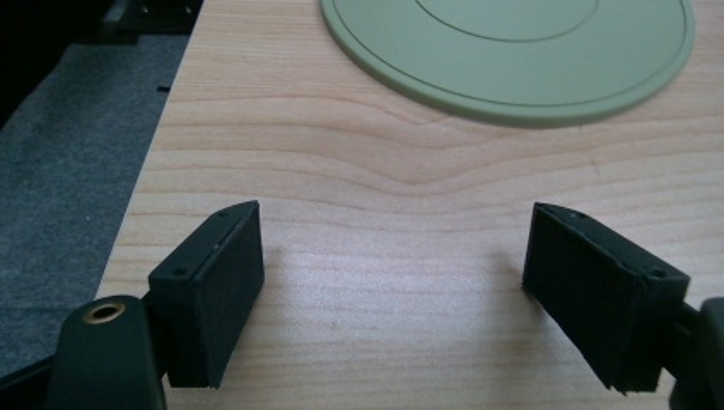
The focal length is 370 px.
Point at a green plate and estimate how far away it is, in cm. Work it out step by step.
Location: (531, 64)
Endpoints: (356, 63), (685, 63)
Size in pixels = 685 - 356 = 329 px
Physical size ≈ 12.4 cm
Distance = focal length × physical size / size in pixels = 370 × 12.4 / 329 = 13.9 cm
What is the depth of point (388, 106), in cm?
13.3
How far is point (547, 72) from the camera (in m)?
0.136
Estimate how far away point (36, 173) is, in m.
0.856
